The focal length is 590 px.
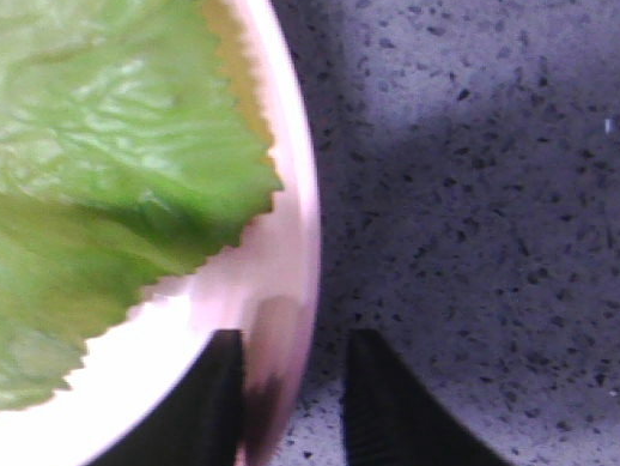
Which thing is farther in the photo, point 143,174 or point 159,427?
point 143,174

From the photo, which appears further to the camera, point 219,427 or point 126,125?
point 126,125

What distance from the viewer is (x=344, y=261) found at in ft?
0.432

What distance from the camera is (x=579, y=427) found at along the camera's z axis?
130mm

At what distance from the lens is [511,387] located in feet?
0.430

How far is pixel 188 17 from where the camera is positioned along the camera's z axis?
10.6 cm

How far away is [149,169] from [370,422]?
59 mm

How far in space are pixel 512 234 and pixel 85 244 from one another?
0.283 feet

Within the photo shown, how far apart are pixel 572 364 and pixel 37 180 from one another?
0.119 metres

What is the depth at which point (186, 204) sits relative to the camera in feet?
0.376

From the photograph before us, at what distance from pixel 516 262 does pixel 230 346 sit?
2.46 inches

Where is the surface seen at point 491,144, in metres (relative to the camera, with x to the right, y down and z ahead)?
(0.037, -0.018, 0.123)

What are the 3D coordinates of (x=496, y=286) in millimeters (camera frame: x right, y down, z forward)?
(40, 11, 128)

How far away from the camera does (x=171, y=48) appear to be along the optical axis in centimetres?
10.8

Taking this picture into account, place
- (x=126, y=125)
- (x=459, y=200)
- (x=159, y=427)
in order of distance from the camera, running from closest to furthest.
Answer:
1. (x=159, y=427)
2. (x=126, y=125)
3. (x=459, y=200)

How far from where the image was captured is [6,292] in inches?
4.47

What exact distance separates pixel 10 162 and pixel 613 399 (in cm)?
13.6

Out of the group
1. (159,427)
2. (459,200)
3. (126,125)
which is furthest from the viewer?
(459,200)

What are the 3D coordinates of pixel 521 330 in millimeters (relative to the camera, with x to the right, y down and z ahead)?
(45, 21, 128)

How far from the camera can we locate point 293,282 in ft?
0.381

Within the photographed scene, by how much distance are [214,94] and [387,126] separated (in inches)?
1.50

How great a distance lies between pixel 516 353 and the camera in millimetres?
130

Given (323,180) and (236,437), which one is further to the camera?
(323,180)
